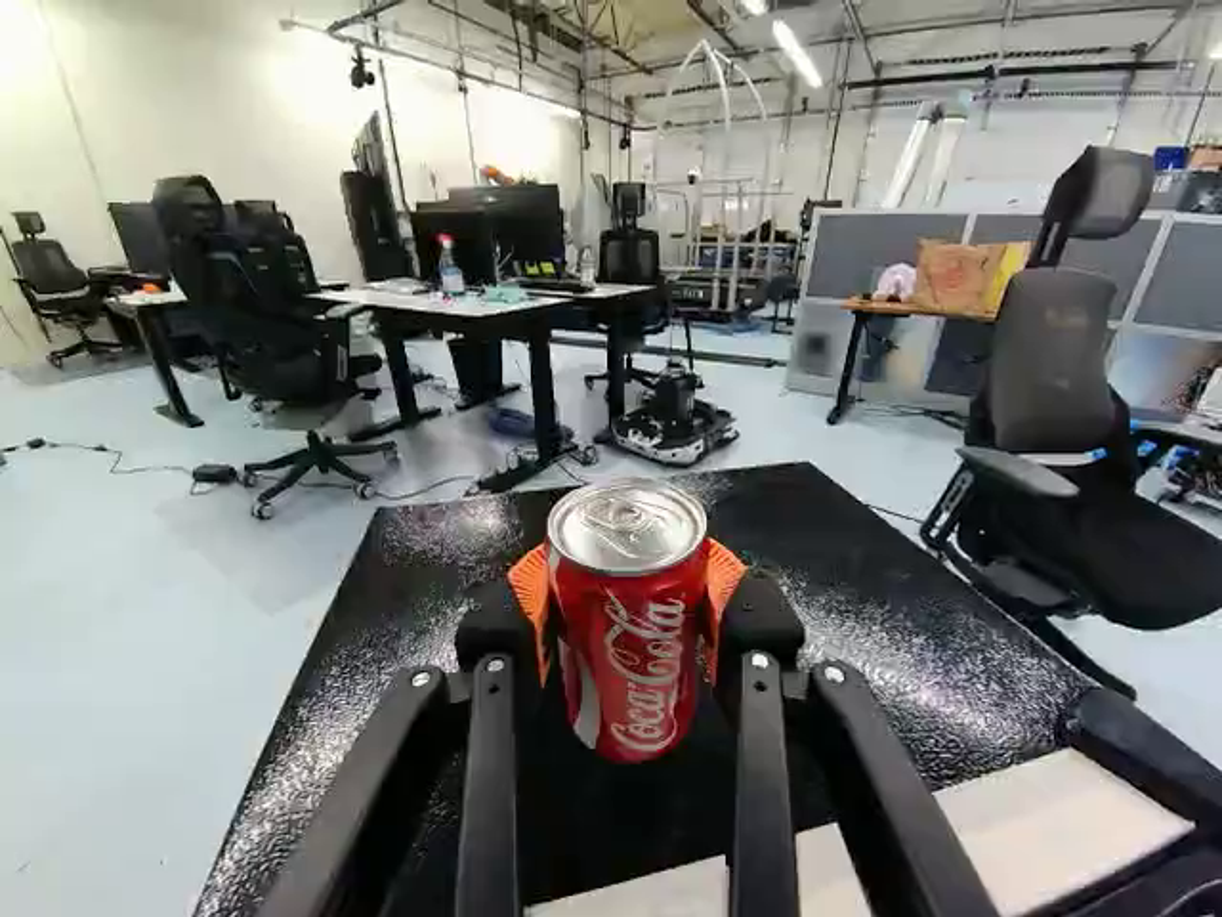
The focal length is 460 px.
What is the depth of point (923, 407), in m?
3.09
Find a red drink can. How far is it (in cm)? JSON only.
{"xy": [625, 543], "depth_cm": 15.2}
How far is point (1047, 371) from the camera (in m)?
1.08
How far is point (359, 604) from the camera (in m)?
0.32
